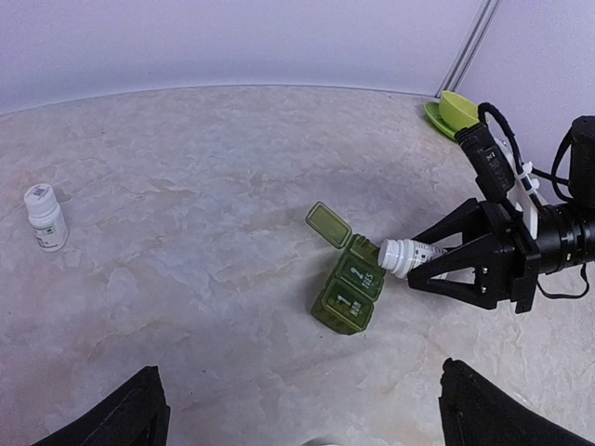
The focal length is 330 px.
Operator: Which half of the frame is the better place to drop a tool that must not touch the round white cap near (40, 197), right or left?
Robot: Right.
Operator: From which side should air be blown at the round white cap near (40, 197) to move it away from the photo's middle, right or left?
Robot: Right.
